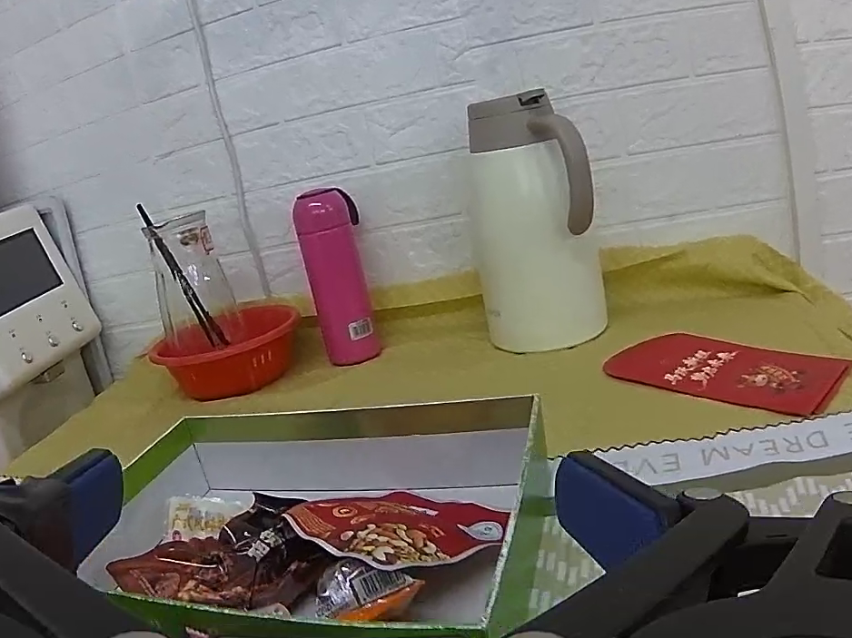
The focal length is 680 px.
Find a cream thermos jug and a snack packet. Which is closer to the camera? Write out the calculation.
Cream thermos jug: at (533, 243), depth ≈ 64.8 cm
Snack packet: at (397, 530), depth ≈ 35.2 cm
Depths: 35.2 < 64.8
Closer: snack packet
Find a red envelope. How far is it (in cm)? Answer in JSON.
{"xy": [740, 375], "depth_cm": 49.0}
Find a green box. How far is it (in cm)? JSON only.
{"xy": [483, 452], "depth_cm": 44.0}
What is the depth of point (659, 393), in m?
0.51
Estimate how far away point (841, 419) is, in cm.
37.7
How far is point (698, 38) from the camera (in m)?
0.64
